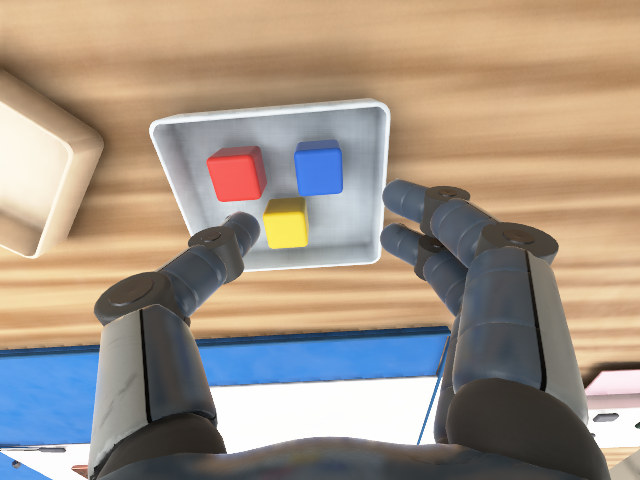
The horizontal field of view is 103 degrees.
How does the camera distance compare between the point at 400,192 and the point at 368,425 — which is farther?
the point at 368,425

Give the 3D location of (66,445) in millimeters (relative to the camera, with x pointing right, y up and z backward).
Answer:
(-488, -396, -493)

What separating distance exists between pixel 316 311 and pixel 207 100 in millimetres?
241

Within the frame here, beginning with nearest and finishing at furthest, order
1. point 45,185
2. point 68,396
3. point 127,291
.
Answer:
point 127,291 → point 45,185 → point 68,396

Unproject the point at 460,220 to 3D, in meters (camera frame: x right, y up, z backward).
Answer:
(0.046, 0.006, -0.084)

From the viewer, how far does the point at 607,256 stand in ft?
0.892

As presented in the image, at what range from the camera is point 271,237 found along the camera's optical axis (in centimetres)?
21.1

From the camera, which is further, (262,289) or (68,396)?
(68,396)

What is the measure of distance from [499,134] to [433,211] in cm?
16.4

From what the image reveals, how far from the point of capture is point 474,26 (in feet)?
0.553

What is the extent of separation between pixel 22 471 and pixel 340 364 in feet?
2.644

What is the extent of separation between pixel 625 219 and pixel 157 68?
42.7cm

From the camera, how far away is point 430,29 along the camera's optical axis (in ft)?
0.555

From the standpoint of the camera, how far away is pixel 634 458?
4.748 ft

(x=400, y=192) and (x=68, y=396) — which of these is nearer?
(x=400, y=192)

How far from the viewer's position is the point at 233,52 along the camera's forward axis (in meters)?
0.175

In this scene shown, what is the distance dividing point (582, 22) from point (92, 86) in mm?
338

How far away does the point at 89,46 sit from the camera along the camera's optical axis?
0.172m

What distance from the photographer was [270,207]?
0.210 metres

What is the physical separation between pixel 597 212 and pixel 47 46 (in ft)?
1.525

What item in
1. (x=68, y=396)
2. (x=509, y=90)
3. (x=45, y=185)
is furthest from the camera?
(x=68, y=396)

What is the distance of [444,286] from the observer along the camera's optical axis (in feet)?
0.314

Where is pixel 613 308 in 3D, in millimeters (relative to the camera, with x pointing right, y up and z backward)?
(361, -84, -315)
